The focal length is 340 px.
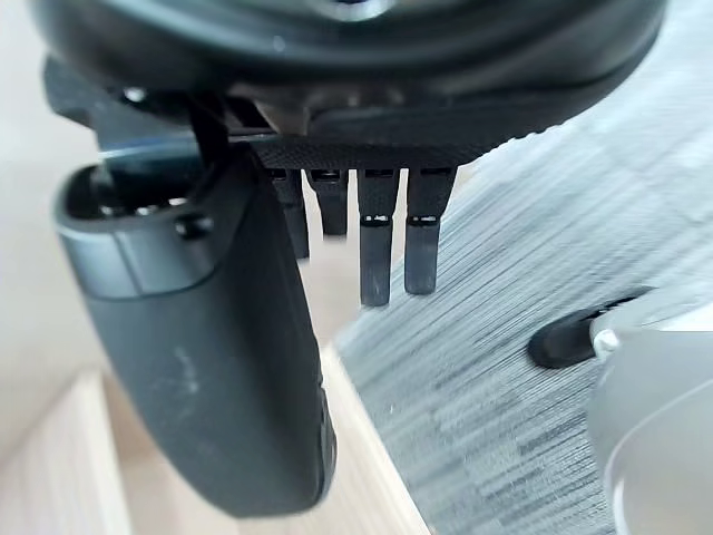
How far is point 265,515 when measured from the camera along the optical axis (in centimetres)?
9.2

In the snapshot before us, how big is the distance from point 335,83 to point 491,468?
2.107ft

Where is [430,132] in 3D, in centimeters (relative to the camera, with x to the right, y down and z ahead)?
(1.3, -2.5, 6.1)

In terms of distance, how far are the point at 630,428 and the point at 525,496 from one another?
37.0 cm

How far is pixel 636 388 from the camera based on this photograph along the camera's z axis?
255 mm

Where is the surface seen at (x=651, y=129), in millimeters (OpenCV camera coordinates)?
(434, -210, 500)

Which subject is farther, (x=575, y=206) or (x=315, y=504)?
(x=575, y=206)

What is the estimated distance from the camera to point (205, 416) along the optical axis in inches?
2.52

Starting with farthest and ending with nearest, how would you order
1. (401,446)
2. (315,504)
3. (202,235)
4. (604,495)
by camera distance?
(401,446), (604,495), (315,504), (202,235)

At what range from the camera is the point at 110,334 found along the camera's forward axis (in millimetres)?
53

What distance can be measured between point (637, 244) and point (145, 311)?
622 mm

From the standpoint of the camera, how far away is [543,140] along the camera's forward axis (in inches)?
22.49

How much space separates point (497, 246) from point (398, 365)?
282 mm

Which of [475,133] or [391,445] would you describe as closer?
[475,133]

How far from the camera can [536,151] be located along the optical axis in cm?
57.5

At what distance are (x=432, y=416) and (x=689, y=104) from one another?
62.3 cm

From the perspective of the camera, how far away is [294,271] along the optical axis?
2.99 inches

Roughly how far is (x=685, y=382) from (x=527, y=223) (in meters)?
0.385

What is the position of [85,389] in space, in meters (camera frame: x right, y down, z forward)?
(-0.257, 0.111, 0.313)

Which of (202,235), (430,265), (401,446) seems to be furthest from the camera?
(401,446)

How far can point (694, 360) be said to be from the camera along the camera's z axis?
22.6 centimetres

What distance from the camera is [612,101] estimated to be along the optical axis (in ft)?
1.738

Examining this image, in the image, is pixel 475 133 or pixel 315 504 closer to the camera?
pixel 475 133
